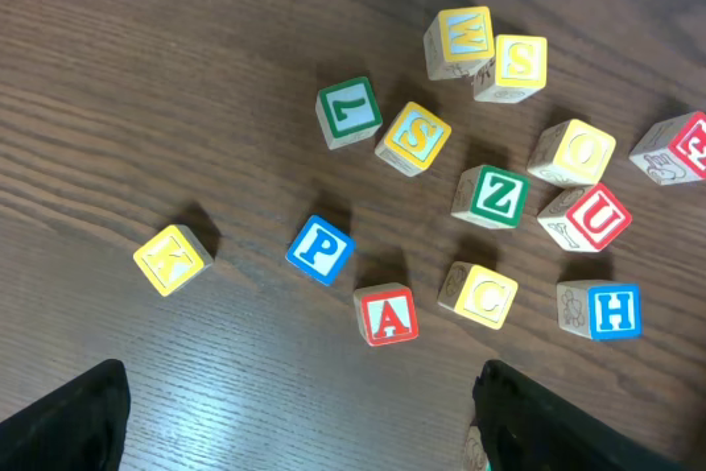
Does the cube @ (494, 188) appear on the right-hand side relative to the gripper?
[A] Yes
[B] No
A
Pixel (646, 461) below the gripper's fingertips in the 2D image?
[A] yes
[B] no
A
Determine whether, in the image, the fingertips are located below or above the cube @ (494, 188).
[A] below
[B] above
A
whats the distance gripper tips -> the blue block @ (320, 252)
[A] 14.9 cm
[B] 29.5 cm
A
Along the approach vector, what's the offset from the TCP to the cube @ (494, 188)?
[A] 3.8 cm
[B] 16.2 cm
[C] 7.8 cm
B
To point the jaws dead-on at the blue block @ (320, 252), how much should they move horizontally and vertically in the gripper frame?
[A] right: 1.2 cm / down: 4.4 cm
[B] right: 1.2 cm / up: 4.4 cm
A
